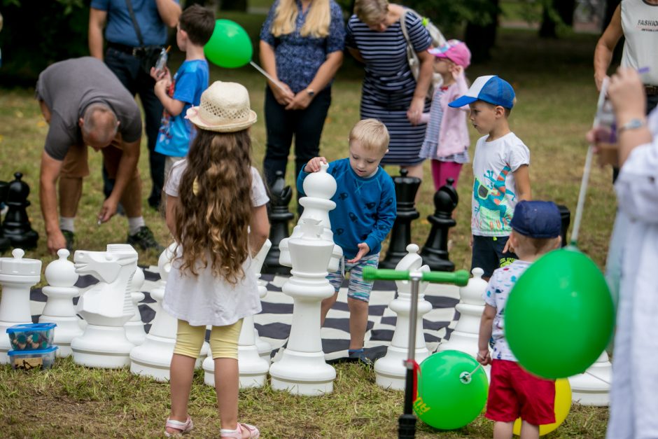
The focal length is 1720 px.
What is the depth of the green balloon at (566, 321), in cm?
444.1
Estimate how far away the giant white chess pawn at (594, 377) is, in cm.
677.0
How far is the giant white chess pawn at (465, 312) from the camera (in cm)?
692.6
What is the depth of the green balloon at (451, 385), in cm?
602.7
